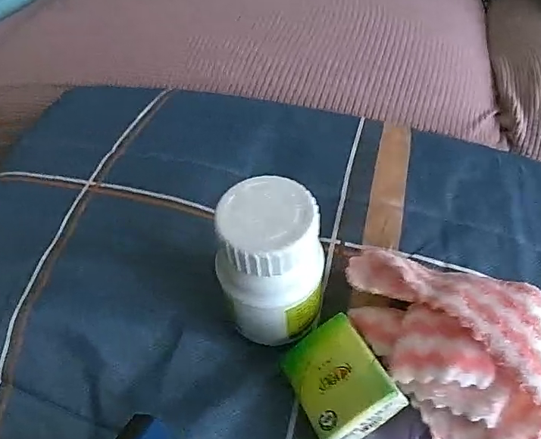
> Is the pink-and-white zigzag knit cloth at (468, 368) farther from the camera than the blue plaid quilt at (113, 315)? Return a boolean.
false
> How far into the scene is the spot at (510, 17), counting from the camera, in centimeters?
66.9
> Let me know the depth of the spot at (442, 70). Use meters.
0.493
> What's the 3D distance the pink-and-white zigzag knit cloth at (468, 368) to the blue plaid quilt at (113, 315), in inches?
8.7
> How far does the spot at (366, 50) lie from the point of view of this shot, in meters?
0.507
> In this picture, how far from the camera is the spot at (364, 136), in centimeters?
39.6
